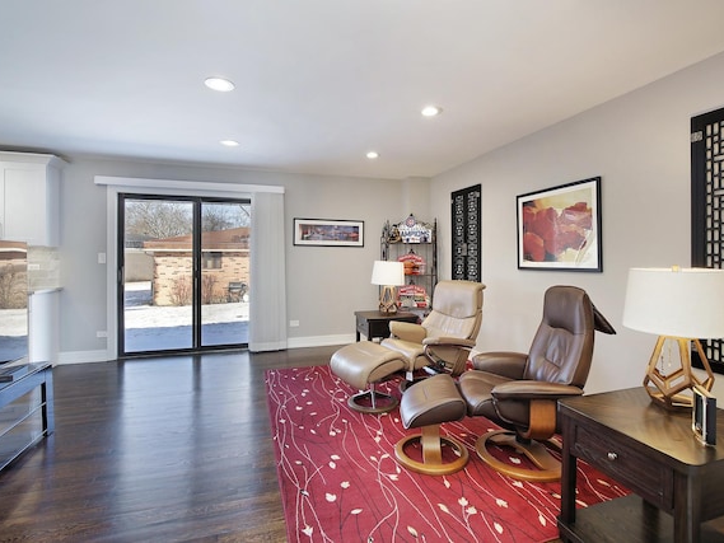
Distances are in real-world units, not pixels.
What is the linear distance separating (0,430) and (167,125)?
2.67 metres

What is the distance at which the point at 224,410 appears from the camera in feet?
10.0

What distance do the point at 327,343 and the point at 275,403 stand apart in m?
2.17

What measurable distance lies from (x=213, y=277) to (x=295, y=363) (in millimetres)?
1654

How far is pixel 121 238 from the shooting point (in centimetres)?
454

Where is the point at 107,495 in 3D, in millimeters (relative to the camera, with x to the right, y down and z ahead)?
(-1351, 1188, 1943)

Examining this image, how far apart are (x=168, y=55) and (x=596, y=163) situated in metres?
3.15

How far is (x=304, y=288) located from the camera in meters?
5.23

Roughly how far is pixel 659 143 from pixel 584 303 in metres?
1.31

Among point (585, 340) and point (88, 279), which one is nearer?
point (585, 340)

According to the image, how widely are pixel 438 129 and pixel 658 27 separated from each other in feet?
5.59

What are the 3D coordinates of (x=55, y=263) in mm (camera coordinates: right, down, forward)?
(-3566, -89, 4254)

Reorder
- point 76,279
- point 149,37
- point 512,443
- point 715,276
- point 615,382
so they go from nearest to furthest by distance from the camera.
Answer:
point 715,276 < point 149,37 < point 512,443 < point 615,382 < point 76,279

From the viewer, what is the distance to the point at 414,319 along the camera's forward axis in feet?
13.9

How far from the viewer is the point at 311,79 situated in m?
2.48

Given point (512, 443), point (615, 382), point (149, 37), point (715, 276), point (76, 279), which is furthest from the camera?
point (76, 279)

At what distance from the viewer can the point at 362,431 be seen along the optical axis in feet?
8.74

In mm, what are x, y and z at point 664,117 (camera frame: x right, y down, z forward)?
(2040, -1038, 2488)

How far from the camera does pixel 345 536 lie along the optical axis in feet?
5.43

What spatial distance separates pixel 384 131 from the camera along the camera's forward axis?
11.5 ft

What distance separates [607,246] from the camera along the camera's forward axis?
287cm

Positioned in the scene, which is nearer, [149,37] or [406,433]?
[149,37]

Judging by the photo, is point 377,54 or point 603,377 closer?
point 377,54
